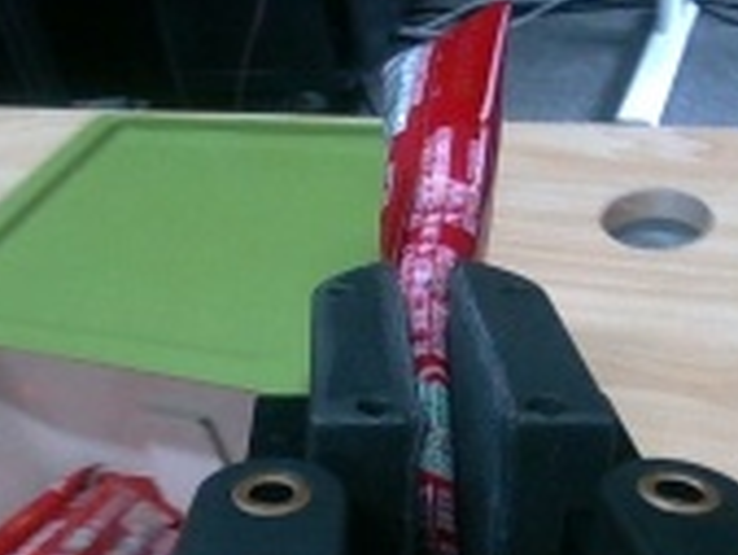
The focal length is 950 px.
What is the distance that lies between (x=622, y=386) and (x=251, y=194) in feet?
0.562

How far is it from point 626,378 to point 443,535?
30.0 cm

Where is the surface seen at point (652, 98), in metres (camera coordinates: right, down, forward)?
(0.502, -0.318, 1.723)

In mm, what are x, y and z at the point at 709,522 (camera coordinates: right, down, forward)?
(24, 18, 69)

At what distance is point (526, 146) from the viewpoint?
0.526m

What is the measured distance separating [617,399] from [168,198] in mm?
188

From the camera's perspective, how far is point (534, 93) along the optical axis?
1834mm

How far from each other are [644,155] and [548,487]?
44.9 centimetres

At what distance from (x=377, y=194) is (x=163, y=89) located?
4.635 ft

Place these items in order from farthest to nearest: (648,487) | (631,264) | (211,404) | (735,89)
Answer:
(735,89)
(631,264)
(211,404)
(648,487)

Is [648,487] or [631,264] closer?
[648,487]

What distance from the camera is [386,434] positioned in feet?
0.255

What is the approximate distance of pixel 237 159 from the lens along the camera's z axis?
309 millimetres

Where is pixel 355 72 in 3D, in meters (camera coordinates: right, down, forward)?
(-0.027, -0.378, 1.765)

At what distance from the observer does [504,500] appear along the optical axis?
3.11 inches

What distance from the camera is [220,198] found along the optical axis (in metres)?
0.290

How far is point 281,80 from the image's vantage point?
172.3 centimetres

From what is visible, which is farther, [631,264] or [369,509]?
[631,264]

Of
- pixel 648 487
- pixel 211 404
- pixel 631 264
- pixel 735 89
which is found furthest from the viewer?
pixel 735 89

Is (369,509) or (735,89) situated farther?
(735,89)

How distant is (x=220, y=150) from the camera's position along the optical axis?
0.317 metres

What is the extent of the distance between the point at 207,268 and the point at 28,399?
3.47 inches

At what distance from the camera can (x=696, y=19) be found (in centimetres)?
195.3
